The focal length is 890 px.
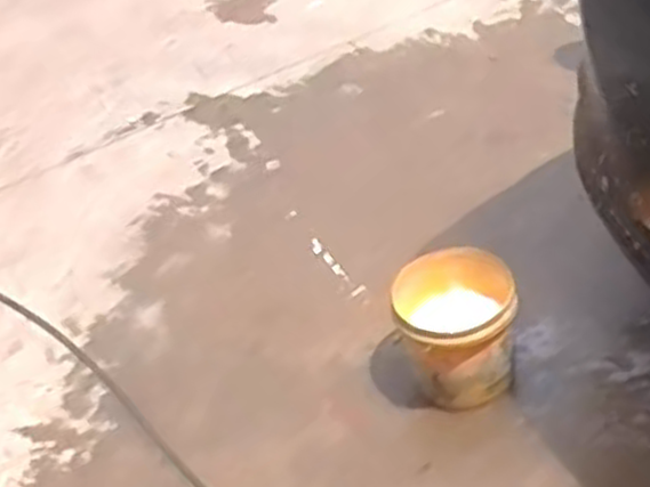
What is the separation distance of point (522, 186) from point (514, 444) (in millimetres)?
794

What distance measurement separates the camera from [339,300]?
2.23 metres

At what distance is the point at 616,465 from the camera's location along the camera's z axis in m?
1.71

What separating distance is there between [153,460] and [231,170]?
103.6 centimetres

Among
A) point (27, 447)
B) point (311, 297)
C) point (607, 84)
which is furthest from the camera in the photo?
point (311, 297)

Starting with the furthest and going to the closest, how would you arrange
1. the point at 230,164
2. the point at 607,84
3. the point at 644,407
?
the point at 230,164 > the point at 644,407 > the point at 607,84

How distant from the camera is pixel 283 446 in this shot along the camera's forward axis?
1.93 m

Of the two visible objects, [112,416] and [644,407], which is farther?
[112,416]

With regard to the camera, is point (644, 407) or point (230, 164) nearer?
point (644, 407)

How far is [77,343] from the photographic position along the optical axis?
225.0 centimetres

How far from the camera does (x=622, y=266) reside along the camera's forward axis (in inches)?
85.43

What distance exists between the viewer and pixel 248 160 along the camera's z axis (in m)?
2.73

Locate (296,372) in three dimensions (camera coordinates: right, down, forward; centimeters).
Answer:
(-6.3, 29.8, 210.9)

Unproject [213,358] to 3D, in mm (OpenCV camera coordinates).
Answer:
(-256, 266, 2131)

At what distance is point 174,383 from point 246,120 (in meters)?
1.11

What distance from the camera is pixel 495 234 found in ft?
7.59

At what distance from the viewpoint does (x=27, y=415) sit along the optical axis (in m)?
2.10

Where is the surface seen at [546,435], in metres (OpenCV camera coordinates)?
(0.456, 0.395, 1.824)

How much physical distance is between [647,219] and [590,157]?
179 mm

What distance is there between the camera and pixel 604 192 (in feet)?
5.40

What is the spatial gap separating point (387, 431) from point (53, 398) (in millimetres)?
772

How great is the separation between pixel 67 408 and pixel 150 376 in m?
0.19
